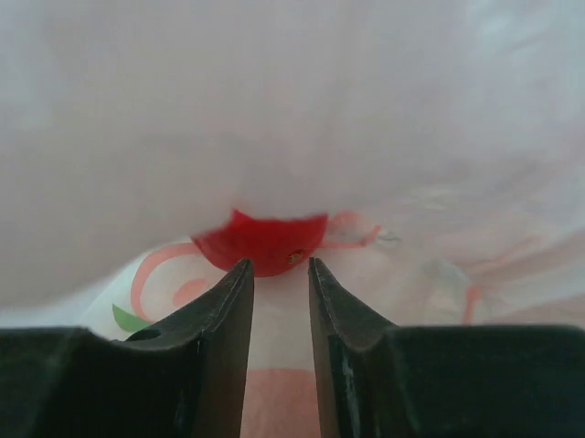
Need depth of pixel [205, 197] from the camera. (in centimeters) That's 24.0 cm.
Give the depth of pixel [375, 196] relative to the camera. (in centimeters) Maybe 23.1 cm.
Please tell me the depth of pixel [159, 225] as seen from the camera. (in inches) Close to 9.4 in.
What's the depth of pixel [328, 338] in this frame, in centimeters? 7.3 cm or so.
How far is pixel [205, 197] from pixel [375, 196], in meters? It's about 0.112 m.
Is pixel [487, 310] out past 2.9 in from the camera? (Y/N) Y
